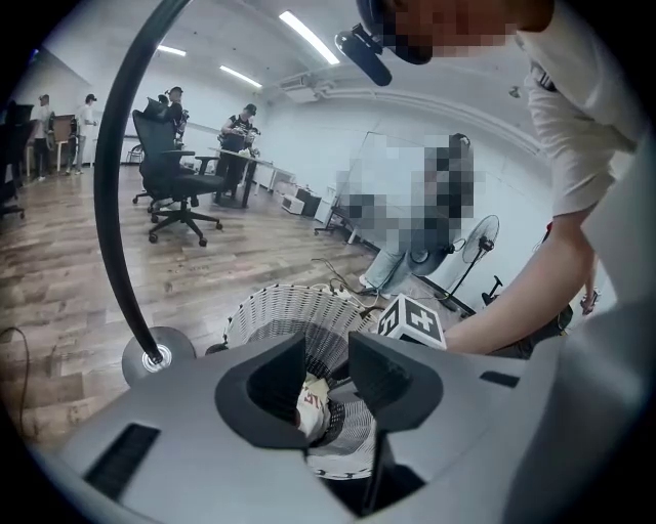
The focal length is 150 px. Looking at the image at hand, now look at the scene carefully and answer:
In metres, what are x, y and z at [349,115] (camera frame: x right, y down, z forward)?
(0.485, -3.273, 2.751)

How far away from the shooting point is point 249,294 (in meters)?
0.829

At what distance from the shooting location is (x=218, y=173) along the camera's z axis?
2045 millimetres

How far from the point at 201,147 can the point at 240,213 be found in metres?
4.246

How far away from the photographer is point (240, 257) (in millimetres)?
1087

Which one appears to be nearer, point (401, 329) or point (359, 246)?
point (401, 329)

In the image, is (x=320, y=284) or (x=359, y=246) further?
(x=359, y=246)

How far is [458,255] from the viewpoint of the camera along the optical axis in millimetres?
2111

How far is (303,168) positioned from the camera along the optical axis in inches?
139.70

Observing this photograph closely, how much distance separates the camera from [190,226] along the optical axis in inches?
37.98

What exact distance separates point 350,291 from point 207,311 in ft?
3.328

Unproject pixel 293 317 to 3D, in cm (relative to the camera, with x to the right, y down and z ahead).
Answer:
(-10.8, 18.9, 46.9)

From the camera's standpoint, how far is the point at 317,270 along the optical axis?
1374mm

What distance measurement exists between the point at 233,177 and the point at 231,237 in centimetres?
171.4

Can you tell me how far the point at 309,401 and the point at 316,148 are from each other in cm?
427.0

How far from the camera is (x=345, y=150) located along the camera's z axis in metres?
2.917

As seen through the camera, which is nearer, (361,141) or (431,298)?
(431,298)

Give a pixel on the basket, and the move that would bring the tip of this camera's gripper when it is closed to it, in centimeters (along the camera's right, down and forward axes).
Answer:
[276,313], offset (-16.1, 11.1, 32.4)
